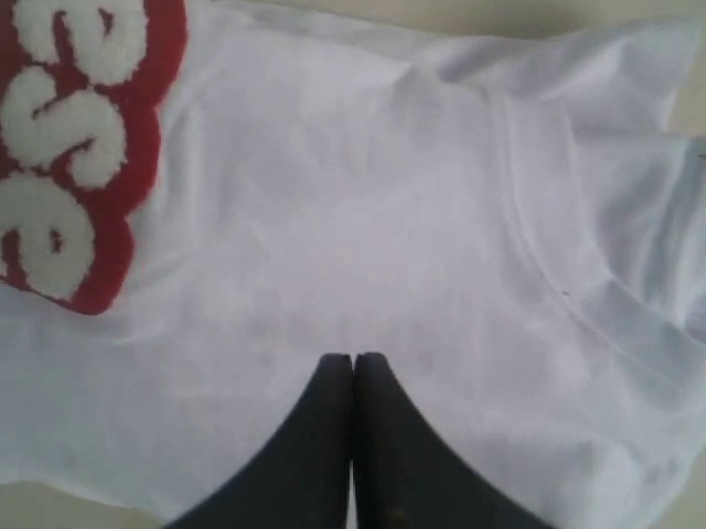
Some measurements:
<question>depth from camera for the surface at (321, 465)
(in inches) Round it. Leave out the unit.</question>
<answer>3</answer>
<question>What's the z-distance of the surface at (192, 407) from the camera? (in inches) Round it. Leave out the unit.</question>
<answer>9</answer>
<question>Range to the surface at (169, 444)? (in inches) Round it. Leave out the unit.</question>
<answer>9</answer>
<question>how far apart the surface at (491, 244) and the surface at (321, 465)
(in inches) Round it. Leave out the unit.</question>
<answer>6</answer>
